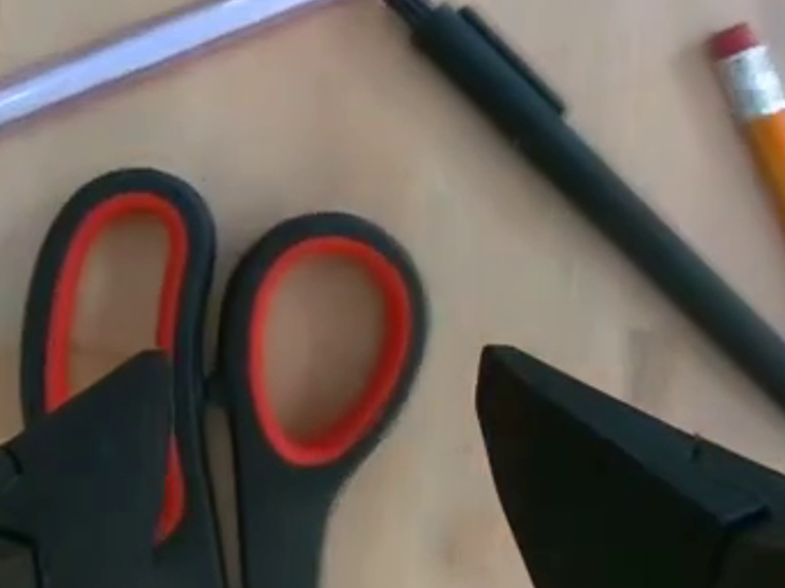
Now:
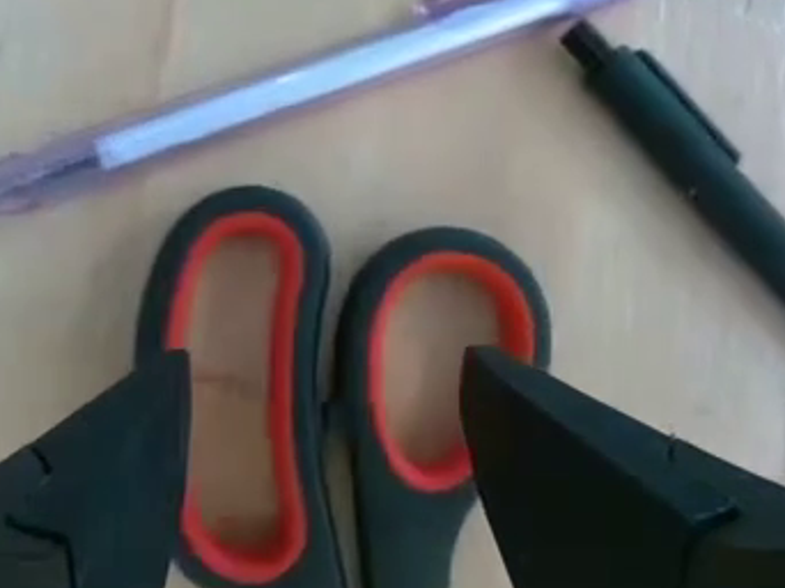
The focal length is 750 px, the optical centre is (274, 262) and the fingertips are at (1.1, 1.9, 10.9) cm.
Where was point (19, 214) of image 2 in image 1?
out of view
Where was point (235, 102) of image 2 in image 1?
[63, 77]
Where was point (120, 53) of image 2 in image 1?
out of view
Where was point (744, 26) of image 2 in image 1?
out of view
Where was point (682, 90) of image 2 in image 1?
[505, 45]
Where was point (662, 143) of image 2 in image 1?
[489, 96]
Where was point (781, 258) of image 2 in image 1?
[612, 203]
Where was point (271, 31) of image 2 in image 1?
[99, 5]
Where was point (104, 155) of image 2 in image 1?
out of view
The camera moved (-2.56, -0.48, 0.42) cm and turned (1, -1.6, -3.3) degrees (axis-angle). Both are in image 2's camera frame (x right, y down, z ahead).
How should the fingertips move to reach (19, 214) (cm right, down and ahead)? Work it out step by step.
Match in image 1: out of view, so can't triangulate
Estimated depth ≈ 13.0 cm
Right of the camera = (x - centre x) · depth / focal length = (19 - 274) · 13.0 / 750 = -4.4 cm
Down from the camera = (y - centre y) · depth / focal length = (214 - 262) · 13.0 / 750 = -0.8 cm
From the fingertips = (right, down, depth) - fingertips = (-4.4, -0.8, 13.0) - (1.1, 1.9, 10.9) = (-5.5, -2.7, 2.1) cm
Between the fingers? no
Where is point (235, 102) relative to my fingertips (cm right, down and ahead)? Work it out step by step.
Match in image 1: (63, 77)
Lens distortion: small
With the camera's turn undone = (63, 77) rotated by (-1, 1.6, 3.3) degrees = (97, 81)
Shift in x = 97 - 235 = -138 px
Pixels from centre = 97 - 274 = -177 px
Depth = (focal length · move right - pixels from centre · move ahead) / shift = (750 · (-2.56) - (-177) · 0.42) / (-138) = (-1920 - (-74.34)) / (-138) = -1845.66 / (-138) = 13.4 cm
Right of the camera = (x - centre x) · depth / focal length = (235 - 274) · 13.4 / 750 = -0.7 cm
Down from the camera = (y - centre y) · depth / focal length = (102 - 262) · 13.4 / 750 = -2.9 cm
From the fingertips = (right, down, depth) - fingertips = (-0.7, -2.9, 13.4) - (1.1, 1.9, 10.9) = (-1.8, -4.8, 2.5) cm
Between the fingers? no
